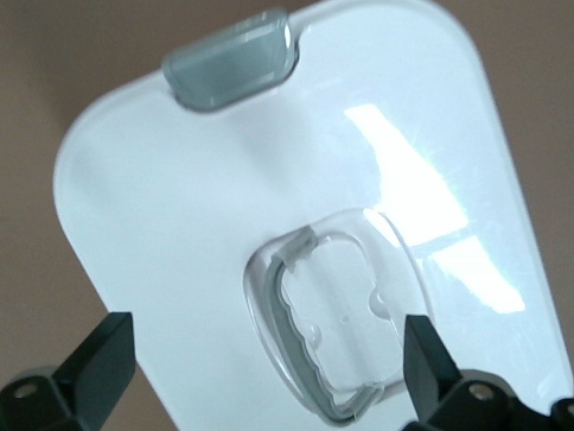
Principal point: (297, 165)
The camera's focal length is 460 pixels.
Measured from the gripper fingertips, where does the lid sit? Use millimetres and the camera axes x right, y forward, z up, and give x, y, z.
(-36, 81, 46)
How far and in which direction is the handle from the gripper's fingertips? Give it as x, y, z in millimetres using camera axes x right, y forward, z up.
(7, 106, -31)
